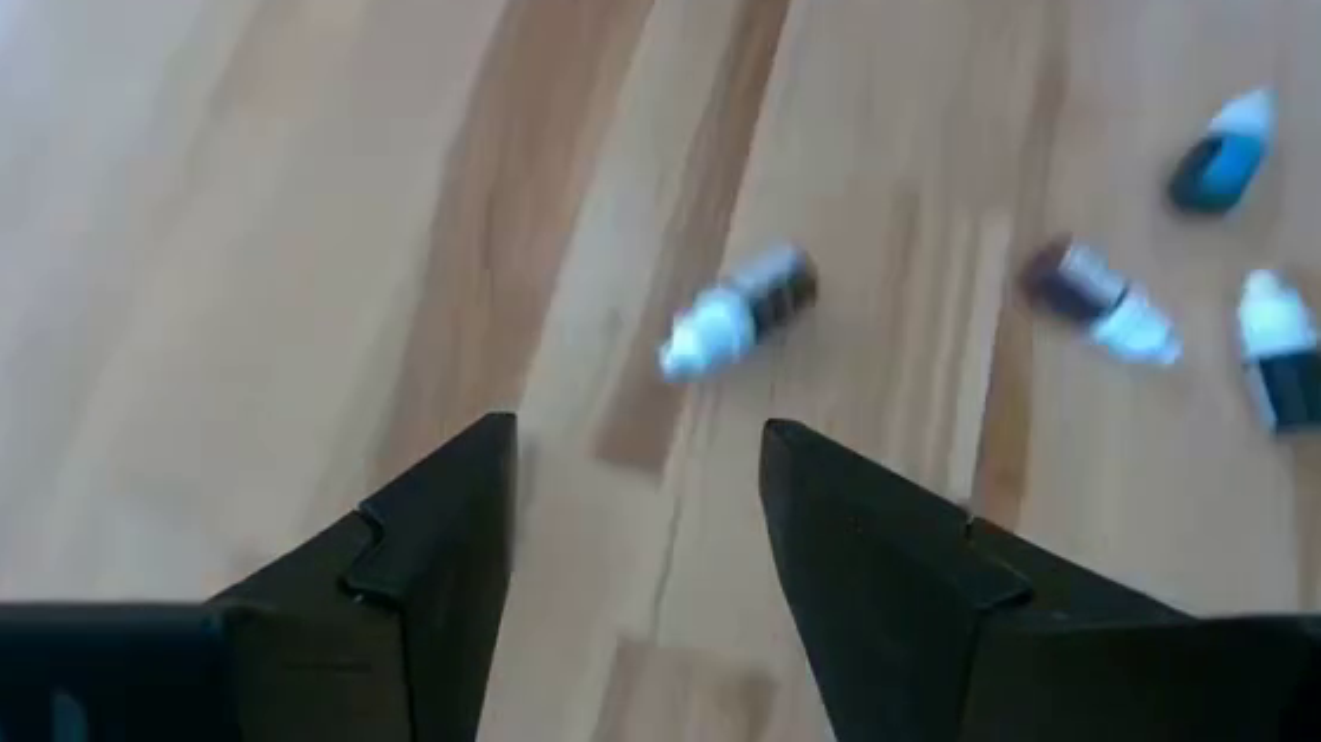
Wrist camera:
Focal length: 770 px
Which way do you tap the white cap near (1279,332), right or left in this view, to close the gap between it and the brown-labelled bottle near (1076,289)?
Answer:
Left.
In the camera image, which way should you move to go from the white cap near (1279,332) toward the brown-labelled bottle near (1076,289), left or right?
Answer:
Left.
